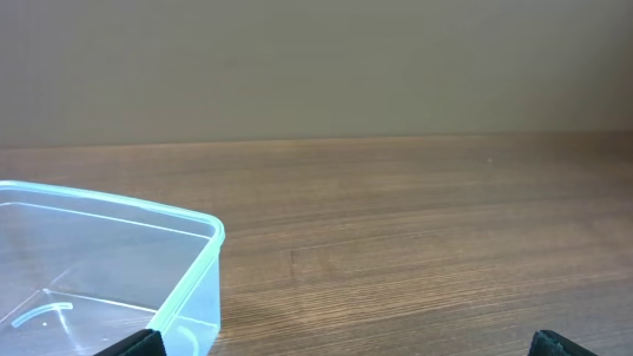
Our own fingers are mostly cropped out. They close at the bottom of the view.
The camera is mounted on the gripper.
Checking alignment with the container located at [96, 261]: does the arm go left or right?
left

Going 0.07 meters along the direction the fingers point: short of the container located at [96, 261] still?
Yes

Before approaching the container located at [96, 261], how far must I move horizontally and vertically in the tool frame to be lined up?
0.194 meters to the left / 0.088 meters down

